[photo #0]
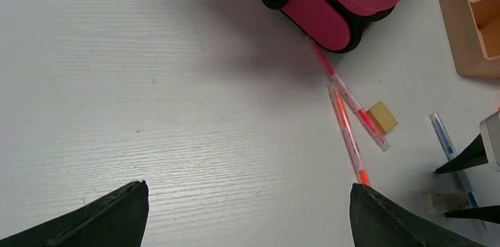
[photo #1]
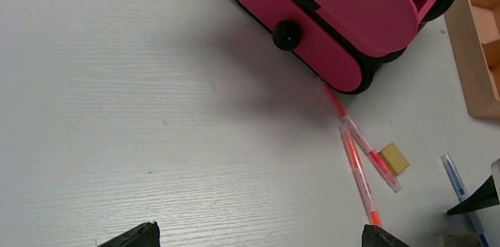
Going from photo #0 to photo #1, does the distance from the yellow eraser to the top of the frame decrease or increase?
increase
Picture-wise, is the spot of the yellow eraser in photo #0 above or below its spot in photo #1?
above
